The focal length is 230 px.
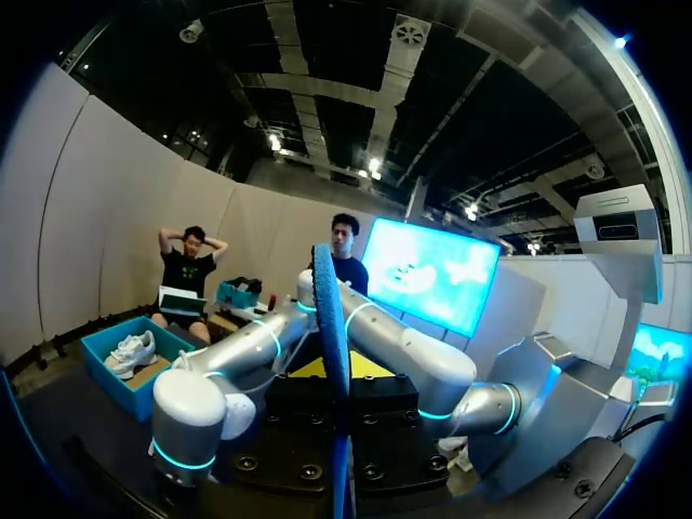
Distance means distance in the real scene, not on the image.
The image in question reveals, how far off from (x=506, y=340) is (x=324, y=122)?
5505mm

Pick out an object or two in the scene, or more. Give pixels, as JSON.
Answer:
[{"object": "insole", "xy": [331, 356]}]

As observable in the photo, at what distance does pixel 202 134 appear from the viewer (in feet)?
13.808

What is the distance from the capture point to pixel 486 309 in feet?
6.712

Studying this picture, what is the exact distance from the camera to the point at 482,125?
10.201 ft

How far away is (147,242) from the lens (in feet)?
5.806

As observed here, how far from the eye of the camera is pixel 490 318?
202.1cm

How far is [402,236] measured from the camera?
173.9 cm

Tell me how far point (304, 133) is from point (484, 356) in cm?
611.5

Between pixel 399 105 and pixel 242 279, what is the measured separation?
4066 mm

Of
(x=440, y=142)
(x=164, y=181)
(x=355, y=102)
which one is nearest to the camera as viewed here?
(x=164, y=181)

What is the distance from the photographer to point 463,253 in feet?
4.701

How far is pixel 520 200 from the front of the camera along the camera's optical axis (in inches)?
179.33

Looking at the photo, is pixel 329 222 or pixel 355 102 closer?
pixel 329 222

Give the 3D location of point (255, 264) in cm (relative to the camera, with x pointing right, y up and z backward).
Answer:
(-99.6, 0.6, -245.3)

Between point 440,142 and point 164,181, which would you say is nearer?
point 164,181

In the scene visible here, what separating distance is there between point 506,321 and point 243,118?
23.879ft

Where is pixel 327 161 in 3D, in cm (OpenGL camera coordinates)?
(-51.0, 311.1, -639.5)
